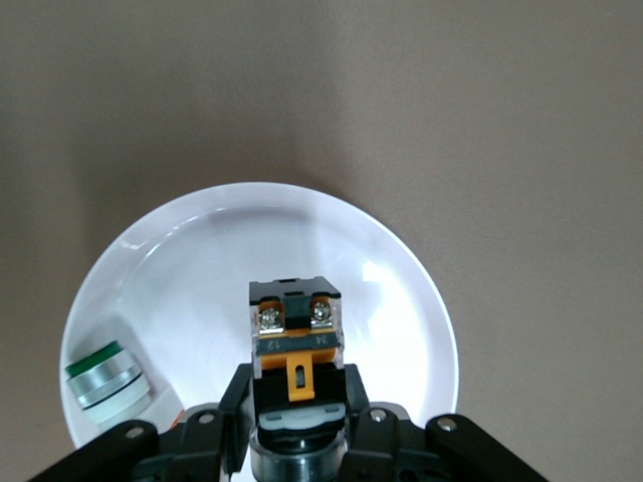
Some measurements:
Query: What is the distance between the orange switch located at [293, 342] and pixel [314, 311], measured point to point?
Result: 1.4 centimeters
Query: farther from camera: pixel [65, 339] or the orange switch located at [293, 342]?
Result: pixel [65, 339]
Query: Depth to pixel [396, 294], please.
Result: 18.5 centimeters
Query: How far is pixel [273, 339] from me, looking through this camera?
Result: 13.0 centimeters
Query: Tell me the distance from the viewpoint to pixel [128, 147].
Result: 18.6 centimeters
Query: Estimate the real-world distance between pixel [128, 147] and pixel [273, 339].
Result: 12.4 centimeters
